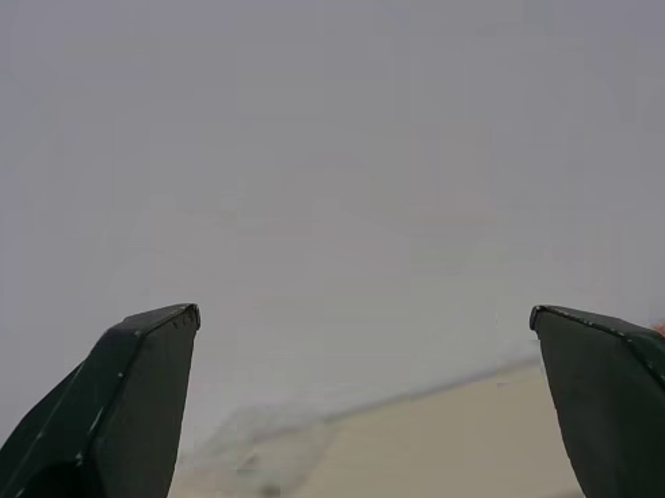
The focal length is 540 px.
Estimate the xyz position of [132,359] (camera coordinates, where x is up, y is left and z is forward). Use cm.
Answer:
(-1.5, 2.7, 7.0)

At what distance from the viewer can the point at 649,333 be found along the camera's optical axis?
7.6 centimetres

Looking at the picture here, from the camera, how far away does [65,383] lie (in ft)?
0.218

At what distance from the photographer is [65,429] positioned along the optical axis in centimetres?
6.0

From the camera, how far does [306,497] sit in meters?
0.486

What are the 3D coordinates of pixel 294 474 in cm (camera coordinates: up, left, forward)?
(-22.1, 3.7, 51.3)

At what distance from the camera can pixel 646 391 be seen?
6.9 centimetres

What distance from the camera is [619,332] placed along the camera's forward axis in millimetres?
76

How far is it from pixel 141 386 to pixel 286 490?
0.475 m

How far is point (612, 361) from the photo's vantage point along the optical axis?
0.076 meters

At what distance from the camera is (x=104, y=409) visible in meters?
0.062

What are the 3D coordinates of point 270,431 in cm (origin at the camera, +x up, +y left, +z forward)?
(-19.9, 6.8, 57.4)

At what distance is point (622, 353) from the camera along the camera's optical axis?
0.074 meters
